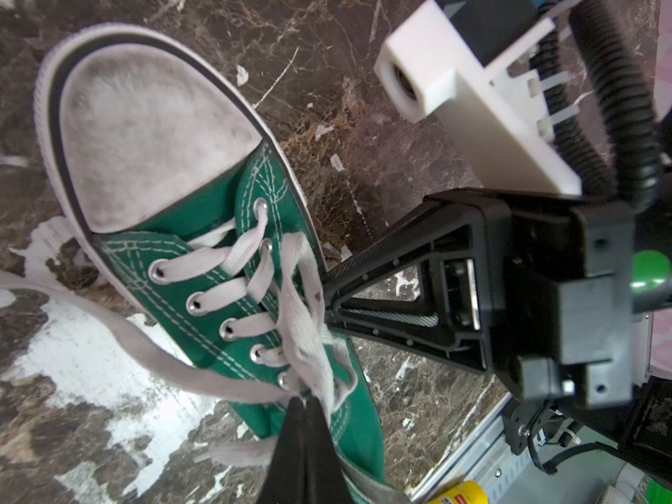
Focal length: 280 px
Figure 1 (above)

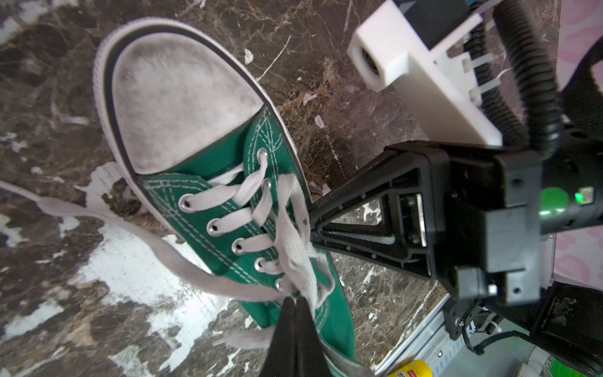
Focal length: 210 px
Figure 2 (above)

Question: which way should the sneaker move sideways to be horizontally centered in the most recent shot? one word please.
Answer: right

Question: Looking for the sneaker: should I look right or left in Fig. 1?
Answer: left

